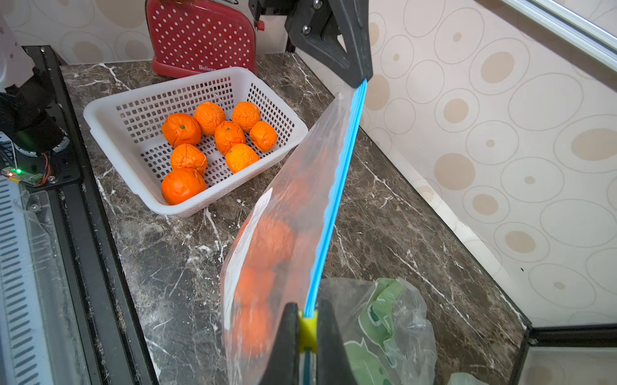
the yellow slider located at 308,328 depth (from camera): 0.082 m.
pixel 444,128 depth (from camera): 0.600 m.
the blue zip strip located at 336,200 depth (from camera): 0.103 m.
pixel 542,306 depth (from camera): 0.551 m.
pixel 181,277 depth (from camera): 0.374 m.
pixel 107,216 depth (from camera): 0.388 m.
